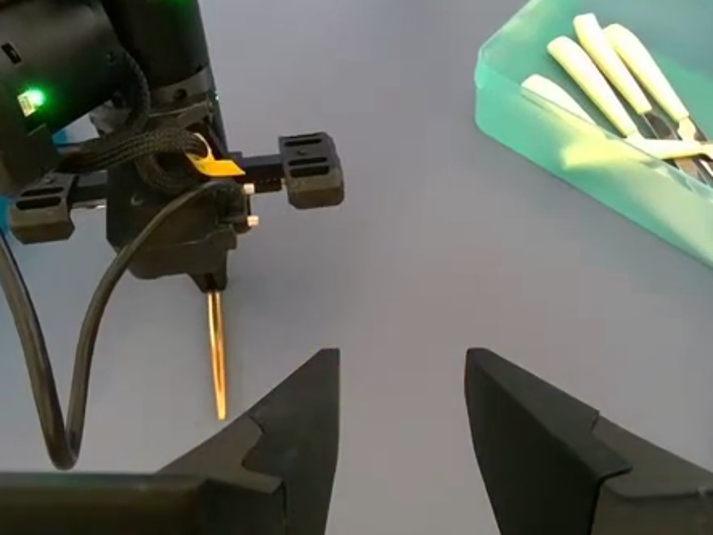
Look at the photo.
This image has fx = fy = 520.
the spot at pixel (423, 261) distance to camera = 39.1 cm
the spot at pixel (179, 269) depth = 25.8 cm
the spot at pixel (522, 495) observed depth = 7.8 cm
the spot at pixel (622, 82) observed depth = 43.9 cm
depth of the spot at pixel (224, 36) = 48.9 cm
